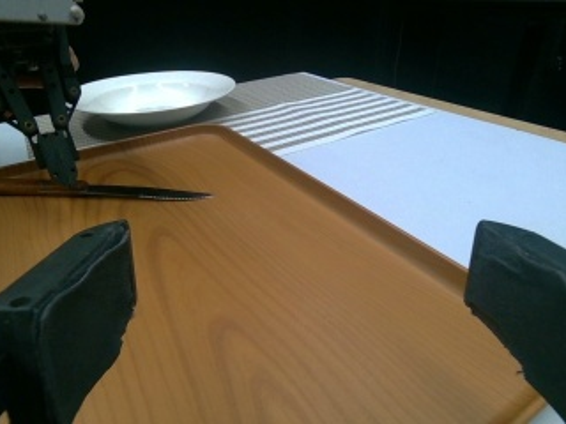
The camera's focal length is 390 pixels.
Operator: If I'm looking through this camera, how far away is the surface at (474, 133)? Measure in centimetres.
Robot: About 42.4 cm
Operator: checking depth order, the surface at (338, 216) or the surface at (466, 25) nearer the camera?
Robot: The surface at (338, 216)
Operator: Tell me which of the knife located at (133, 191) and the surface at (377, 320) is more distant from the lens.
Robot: The knife located at (133, 191)
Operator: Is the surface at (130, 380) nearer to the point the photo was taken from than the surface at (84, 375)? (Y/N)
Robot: N
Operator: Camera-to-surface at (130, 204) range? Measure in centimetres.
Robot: About 29.4 cm
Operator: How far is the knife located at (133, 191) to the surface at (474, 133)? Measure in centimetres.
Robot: About 35.6 cm
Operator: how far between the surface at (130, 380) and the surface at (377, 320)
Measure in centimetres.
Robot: About 11.9 cm
